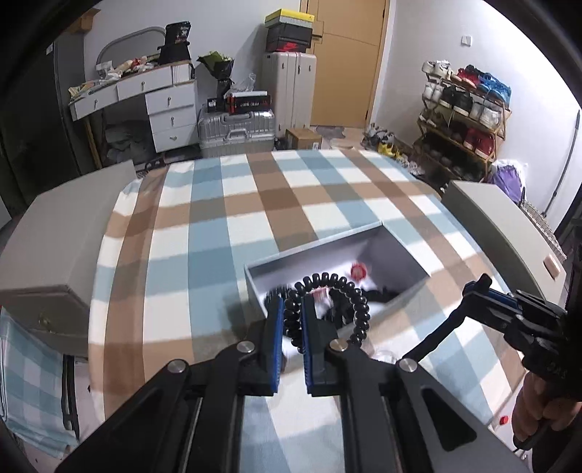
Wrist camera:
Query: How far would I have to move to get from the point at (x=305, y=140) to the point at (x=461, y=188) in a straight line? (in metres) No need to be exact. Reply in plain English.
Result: They're about 1.09 m apart.
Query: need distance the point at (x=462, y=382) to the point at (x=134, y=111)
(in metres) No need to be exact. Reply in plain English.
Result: That's roughly 2.25 m.
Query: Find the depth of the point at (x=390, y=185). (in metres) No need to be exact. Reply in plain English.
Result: I'd say 0.47 m.
